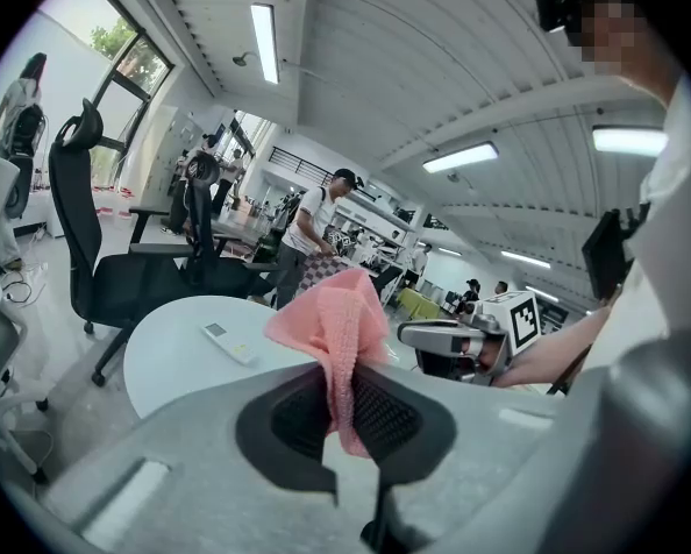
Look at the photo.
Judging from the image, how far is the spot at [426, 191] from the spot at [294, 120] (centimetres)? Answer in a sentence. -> Going straight from the spot at [426, 191] to the spot at [294, 120] covers 310.6 cm.
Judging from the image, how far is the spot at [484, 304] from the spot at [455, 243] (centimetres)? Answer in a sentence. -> Going straight from the spot at [484, 304] to the spot at [455, 243] covers 484.3 cm.
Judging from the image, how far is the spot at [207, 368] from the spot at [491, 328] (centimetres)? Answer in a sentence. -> Going straight from the spot at [207, 368] to the spot at [491, 328] covers 48.2 cm.
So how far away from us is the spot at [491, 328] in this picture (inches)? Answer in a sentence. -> In this image, the depth of the spot at [491, 328] is roughly 6.8 in.
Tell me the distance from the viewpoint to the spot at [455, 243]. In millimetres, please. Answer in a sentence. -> Seen from the camera, the spot at [455, 243] lies at a depth of 4148 mm.
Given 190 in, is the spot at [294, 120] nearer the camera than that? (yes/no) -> Yes
